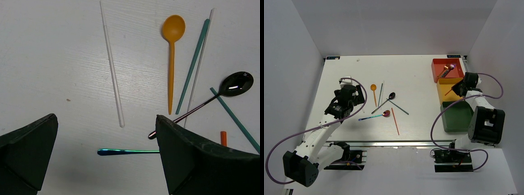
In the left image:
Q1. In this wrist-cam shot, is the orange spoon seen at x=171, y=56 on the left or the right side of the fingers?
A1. right

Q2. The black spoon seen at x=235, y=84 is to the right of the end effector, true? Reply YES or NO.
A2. YES

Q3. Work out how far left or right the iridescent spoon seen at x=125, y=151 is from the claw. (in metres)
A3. 0.028m right

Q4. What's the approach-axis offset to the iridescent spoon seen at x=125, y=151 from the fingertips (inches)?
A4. 1.7in

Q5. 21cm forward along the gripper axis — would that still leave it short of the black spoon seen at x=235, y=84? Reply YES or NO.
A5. NO

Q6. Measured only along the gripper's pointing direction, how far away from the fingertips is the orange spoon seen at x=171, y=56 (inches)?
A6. 7.1in

